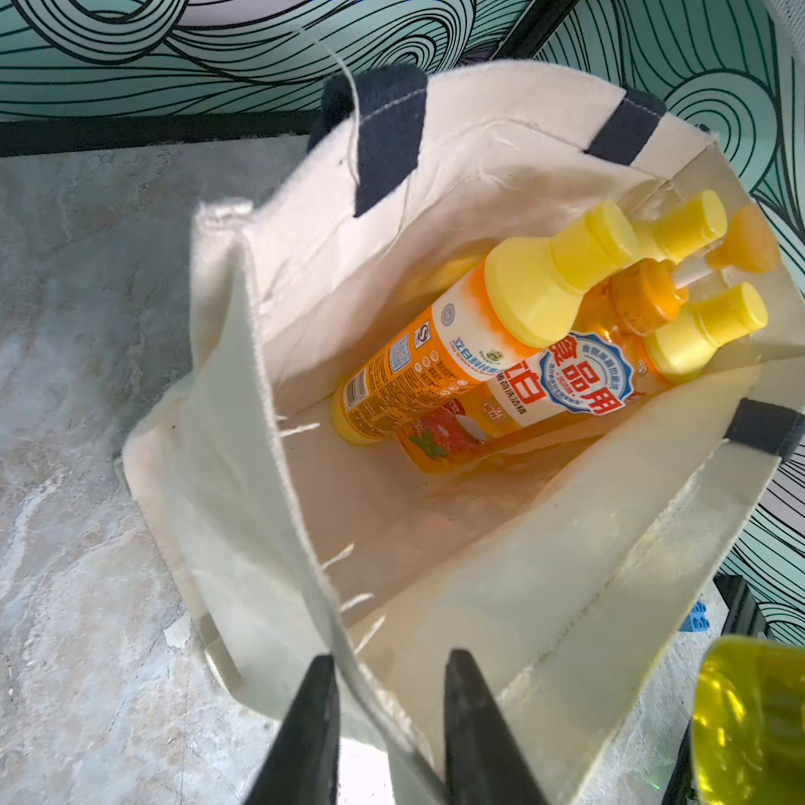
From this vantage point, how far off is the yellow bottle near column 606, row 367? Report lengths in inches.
9.6
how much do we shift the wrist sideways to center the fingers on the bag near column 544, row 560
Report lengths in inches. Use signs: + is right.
2.4
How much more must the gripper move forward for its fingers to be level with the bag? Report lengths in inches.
2.7
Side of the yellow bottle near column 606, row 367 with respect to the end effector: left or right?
right
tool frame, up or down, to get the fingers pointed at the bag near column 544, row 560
down
